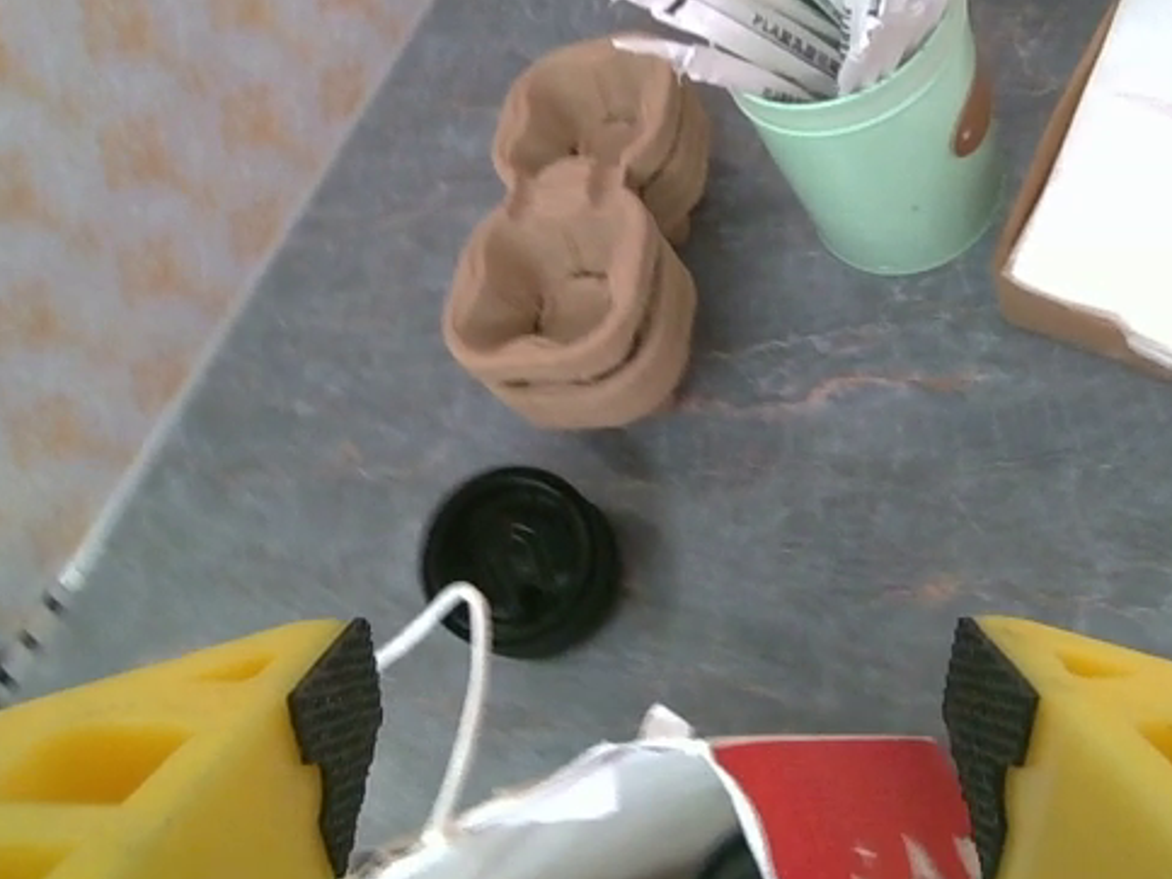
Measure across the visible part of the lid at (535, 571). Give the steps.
Real size ~ 9.8 cm
Opposite edges: (448, 499), (600, 624)
Size in the image = sqrt((600 - 448)**2 + (624 - 499)**2) = 197 px
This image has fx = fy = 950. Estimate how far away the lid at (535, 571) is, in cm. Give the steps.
Distance from the camera = focal length * real size / size in the image = 950 * 9.8 / 197 = 47.3 cm
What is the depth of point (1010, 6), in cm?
54.1
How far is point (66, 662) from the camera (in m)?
0.648
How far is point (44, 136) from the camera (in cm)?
65.1
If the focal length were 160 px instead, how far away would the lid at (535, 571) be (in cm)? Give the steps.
Distance from the camera = focal length * real size / size in the image = 160 * 9.8 / 197 = 8.0 cm
